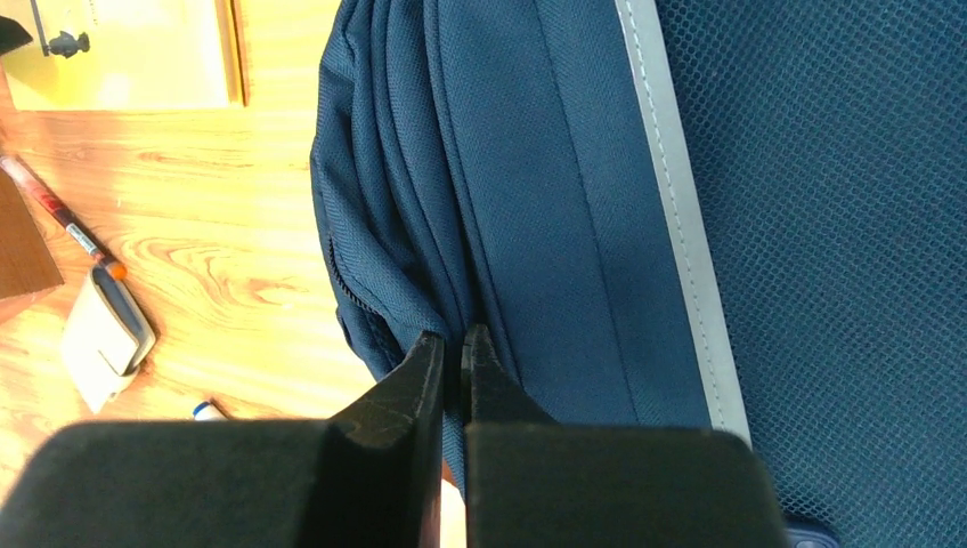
fingers to the red pen forward along the gripper's pointing direction: 9.0 in
the red pen horizontal offset from tool tip: left 14.3 in
